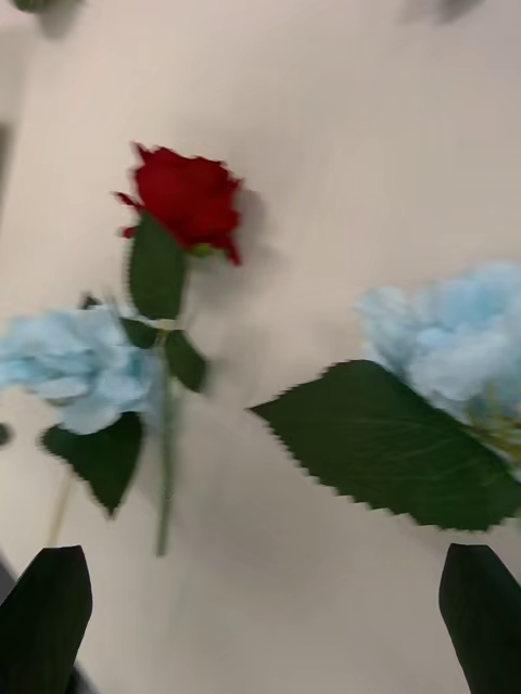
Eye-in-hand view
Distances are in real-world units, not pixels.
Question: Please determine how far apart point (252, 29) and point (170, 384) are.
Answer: 275 mm

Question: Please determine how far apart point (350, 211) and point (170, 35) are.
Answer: 250 mm

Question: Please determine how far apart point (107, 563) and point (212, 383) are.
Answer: 209 mm

